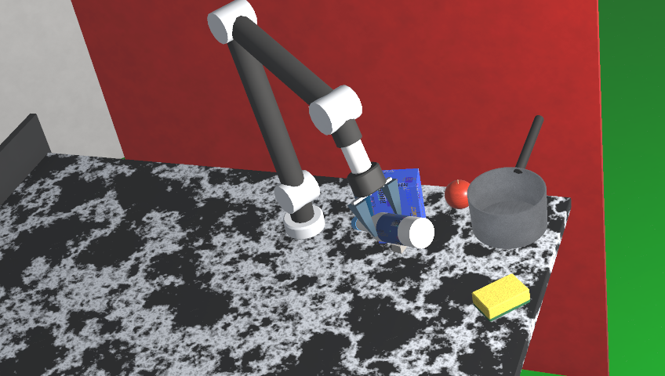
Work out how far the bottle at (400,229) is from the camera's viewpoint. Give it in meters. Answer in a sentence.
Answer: The camera is 2.18 metres from the bottle at (400,229).
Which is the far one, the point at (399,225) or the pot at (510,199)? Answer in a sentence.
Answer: The pot at (510,199) is more distant.
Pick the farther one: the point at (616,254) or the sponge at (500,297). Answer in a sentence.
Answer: The point at (616,254) is deeper.
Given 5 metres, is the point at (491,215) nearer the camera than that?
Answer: Yes
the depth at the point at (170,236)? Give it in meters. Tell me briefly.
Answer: Around 2.64 metres.
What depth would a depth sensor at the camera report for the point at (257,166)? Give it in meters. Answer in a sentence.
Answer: I'd estimate 3.25 metres.
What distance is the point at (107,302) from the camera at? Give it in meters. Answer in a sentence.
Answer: Its depth is about 2.49 metres.
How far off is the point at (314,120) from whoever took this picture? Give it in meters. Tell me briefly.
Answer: 2.19 metres or so.
